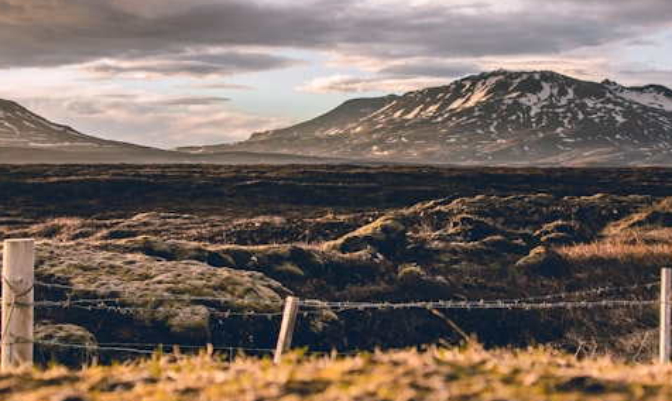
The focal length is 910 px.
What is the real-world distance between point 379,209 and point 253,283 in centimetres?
2426

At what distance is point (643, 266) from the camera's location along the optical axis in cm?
2686

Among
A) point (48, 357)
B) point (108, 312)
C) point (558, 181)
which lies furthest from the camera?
point (558, 181)

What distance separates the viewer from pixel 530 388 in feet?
16.4

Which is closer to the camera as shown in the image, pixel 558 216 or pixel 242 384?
pixel 242 384

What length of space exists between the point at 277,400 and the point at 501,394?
3.94ft

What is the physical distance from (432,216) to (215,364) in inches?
1097

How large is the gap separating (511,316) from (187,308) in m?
7.59

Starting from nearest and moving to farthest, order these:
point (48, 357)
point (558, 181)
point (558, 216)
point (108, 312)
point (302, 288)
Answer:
point (48, 357) < point (108, 312) < point (302, 288) < point (558, 216) < point (558, 181)

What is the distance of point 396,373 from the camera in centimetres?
551

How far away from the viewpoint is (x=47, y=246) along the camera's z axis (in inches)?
867

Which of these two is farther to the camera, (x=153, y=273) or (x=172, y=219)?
(x=172, y=219)

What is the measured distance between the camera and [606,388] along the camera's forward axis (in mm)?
5046

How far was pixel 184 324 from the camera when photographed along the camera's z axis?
55.1 ft

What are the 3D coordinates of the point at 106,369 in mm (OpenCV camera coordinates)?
(-1596, 1180, 6547)

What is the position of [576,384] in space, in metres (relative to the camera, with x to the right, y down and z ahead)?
(1.37, 1.05, 5.15)

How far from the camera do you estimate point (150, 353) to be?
50.5ft

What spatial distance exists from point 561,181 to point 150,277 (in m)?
60.3

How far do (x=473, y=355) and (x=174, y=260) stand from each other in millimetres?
16839

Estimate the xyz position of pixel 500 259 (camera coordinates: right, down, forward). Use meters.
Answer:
(5.11, 1.82, 28.08)

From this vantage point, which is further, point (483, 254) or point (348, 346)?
point (483, 254)

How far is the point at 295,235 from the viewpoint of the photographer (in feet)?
107

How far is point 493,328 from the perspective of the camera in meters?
20.1
